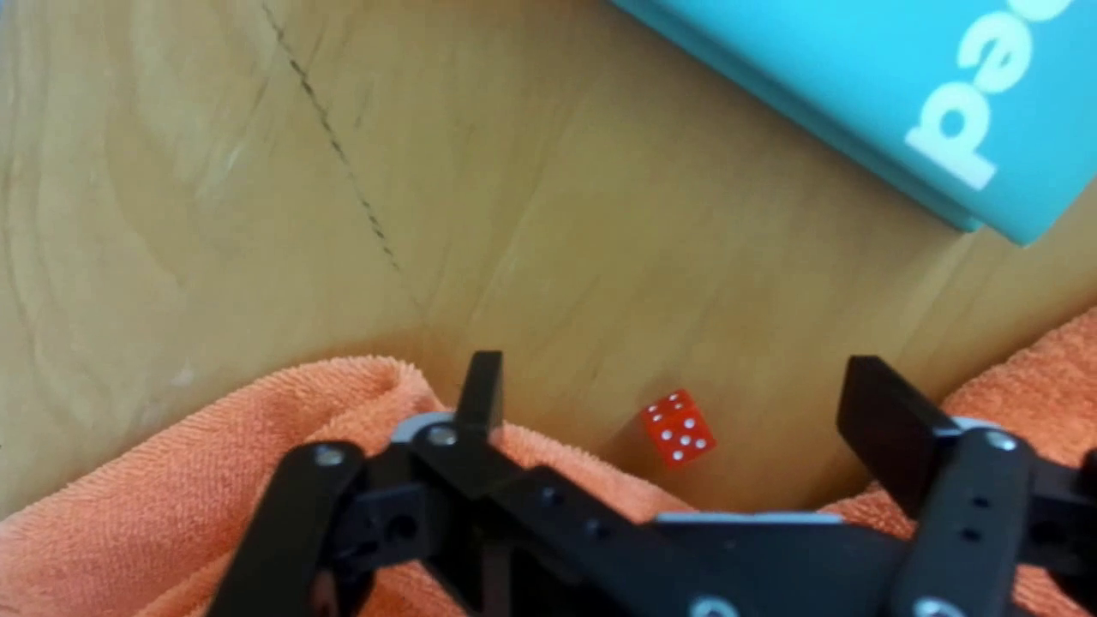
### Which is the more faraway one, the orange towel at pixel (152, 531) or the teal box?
orange towel

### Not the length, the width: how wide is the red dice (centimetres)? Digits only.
1.7

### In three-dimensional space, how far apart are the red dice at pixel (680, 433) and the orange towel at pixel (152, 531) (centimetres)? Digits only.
15.7

